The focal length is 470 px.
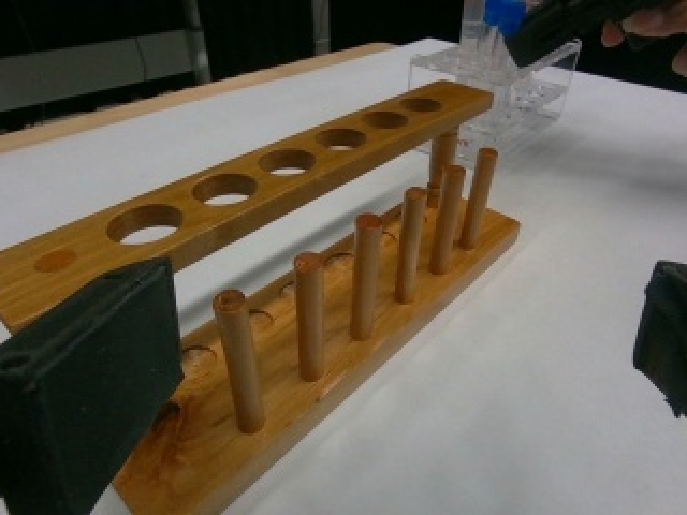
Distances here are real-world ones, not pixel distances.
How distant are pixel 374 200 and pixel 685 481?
0.748 ft

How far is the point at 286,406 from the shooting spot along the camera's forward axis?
6.93 inches

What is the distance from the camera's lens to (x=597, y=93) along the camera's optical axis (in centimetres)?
51.2

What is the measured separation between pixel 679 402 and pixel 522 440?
0.116 metres

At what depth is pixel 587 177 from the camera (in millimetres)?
354

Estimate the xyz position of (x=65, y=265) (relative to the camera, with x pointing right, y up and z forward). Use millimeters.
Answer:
(-78, -2, 133)

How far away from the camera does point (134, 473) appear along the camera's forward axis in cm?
15.5

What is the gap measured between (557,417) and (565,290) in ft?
0.280

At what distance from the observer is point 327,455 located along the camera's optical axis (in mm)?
176

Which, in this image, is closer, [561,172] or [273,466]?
[273,466]

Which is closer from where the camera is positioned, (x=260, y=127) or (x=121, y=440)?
(x=121, y=440)

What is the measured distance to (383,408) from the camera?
0.631 feet

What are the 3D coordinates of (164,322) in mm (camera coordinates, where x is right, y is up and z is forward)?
(-31, -11, 83)

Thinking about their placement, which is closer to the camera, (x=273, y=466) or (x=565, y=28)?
(x=273, y=466)

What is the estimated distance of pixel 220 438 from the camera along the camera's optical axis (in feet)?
0.542

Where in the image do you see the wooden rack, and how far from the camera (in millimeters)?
(243, 219), 155 millimeters

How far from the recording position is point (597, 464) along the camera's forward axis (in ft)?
0.561

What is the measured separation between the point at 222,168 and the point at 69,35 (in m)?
1.825
